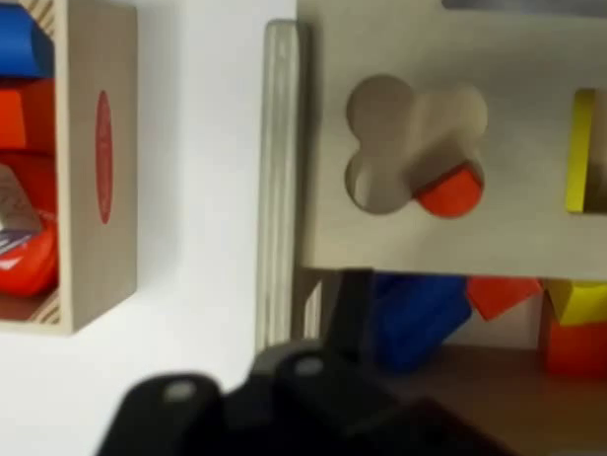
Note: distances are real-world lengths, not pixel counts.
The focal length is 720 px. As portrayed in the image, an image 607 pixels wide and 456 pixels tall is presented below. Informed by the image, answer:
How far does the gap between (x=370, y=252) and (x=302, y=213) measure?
21 millimetres

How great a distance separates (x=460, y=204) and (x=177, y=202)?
0.178 meters

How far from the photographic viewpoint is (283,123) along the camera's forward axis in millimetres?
175

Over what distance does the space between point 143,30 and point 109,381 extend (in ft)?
0.524

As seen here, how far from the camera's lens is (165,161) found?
33.3cm

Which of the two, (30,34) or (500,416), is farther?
(30,34)

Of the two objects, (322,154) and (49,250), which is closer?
(322,154)

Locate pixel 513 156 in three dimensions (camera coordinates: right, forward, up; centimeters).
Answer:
(5.4, 17.9, 1.8)

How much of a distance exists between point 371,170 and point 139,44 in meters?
0.172

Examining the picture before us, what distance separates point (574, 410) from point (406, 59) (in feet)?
0.507

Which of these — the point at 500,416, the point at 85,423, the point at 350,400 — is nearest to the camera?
the point at 350,400

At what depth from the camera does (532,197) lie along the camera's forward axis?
7.14 inches

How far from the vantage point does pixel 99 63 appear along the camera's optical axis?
0.294 meters

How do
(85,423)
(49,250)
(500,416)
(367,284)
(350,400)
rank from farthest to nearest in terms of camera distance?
1. (85,423)
2. (49,250)
3. (500,416)
4. (367,284)
5. (350,400)

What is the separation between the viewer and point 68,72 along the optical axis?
269 millimetres

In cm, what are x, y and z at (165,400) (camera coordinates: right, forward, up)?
(-1.9, 11.1, -2.5)

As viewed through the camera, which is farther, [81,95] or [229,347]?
[229,347]

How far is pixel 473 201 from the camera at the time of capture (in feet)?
0.601

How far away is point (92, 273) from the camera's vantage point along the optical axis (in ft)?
0.970

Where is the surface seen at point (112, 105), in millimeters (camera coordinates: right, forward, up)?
(-75, 307, 49)

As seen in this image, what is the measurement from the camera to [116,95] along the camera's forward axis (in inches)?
12.17

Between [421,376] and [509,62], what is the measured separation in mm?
153

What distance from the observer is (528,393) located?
27.2 centimetres
